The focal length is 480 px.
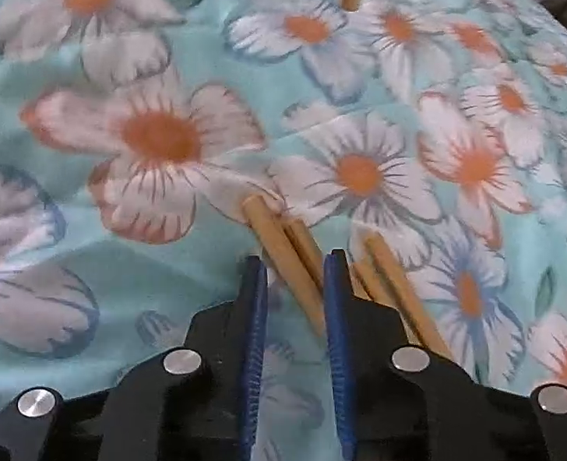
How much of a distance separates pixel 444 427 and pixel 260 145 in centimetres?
10.6

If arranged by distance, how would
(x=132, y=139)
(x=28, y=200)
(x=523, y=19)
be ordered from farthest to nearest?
(x=523, y=19) → (x=132, y=139) → (x=28, y=200)

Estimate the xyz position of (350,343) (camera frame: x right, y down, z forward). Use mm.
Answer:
(13, 22, 90)

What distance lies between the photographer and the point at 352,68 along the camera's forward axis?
18.3 centimetres

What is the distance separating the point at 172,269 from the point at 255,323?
3.2cm

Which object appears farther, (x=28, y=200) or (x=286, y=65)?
(x=286, y=65)

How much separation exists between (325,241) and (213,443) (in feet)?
0.273

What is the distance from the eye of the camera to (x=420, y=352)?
8.2cm

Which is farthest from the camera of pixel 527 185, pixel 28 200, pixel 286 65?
pixel 527 185

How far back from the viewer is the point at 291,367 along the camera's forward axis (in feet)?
0.398

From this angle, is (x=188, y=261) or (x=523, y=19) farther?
(x=523, y=19)

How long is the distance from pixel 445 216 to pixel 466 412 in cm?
11.6

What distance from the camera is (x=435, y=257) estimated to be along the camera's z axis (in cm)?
16.2

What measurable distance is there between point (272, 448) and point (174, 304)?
0.043m

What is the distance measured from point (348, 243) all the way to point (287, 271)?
2.7 centimetres

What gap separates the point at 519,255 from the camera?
0.185m

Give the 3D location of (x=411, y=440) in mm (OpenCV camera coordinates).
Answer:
(20, 34, 70)

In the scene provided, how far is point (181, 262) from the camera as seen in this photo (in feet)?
0.389

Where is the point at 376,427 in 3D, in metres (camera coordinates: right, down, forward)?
(0.014, 0.032, 0.071)

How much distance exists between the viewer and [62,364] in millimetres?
94

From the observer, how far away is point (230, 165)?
0.139 metres

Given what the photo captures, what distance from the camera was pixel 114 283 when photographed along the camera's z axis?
0.108 m

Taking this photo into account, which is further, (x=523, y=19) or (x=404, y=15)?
(x=523, y=19)
